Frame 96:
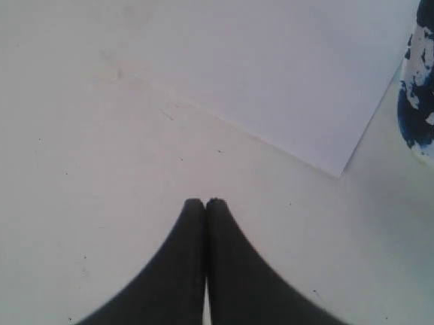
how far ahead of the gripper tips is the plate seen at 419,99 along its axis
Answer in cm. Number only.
14.0
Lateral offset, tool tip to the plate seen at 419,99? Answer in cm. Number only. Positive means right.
14.5
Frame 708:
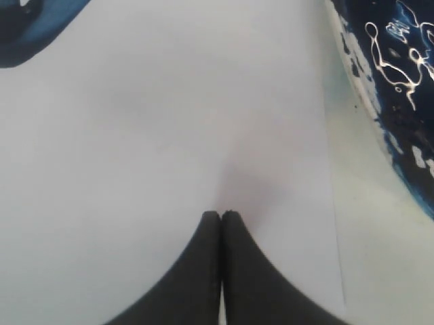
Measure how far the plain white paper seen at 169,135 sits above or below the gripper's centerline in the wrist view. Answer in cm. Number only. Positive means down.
-2.8
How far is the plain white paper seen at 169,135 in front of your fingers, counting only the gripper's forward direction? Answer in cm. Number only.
2.9
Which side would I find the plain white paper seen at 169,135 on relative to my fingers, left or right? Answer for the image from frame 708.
left
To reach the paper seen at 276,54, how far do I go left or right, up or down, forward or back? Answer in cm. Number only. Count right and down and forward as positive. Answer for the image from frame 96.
6.2, -2.1, 20.6
